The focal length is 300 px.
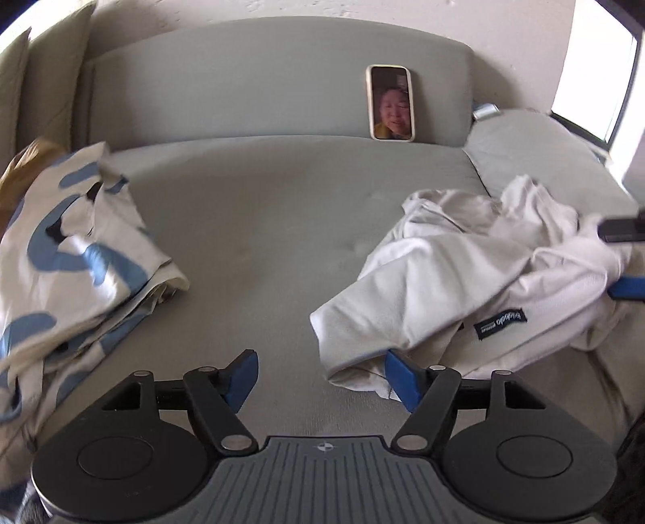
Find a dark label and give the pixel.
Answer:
[499, 323]

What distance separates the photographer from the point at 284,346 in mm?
205

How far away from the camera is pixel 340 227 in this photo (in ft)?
1.030

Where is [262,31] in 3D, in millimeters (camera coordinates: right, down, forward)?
(-133, -517, 446)

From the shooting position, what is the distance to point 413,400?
100 mm

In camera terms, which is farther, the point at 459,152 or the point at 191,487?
the point at 459,152

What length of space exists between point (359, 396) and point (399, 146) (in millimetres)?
464

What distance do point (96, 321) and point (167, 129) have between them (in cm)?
57.5

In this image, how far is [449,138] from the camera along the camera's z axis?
0.534m

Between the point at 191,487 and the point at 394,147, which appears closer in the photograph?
the point at 191,487

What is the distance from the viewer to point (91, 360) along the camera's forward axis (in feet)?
0.541

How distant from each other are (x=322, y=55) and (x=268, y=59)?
11.0cm

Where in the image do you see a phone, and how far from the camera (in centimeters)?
(390, 102), 49.0 centimeters

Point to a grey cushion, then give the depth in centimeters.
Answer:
(535, 141), 42.5 centimeters

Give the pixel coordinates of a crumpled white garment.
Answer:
(475, 273)

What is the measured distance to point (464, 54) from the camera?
1.468 ft

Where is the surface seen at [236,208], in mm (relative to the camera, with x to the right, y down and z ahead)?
(-107, -86, 334)

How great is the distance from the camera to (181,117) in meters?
0.541

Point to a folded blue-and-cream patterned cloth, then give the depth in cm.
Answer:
[76, 257], 19.8 cm

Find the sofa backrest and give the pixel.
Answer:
(242, 92)

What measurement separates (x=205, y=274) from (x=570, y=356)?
357 millimetres

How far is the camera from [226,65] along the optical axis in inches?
18.89

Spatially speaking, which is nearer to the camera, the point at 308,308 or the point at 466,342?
the point at 466,342
